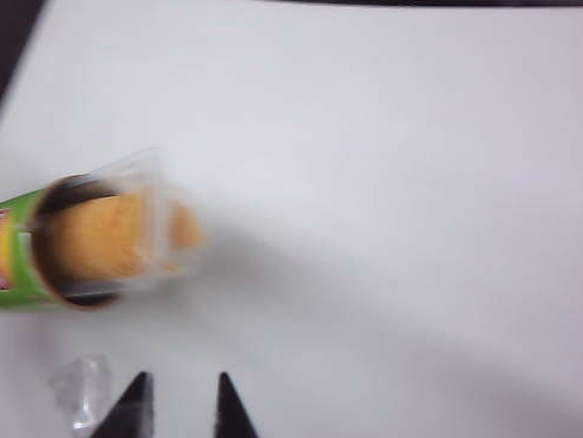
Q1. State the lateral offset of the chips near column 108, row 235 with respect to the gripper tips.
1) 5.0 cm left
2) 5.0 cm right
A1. 1)

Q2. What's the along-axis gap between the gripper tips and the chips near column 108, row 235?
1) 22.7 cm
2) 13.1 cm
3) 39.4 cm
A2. 2)

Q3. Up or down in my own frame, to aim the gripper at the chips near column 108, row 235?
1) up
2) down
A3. 2)

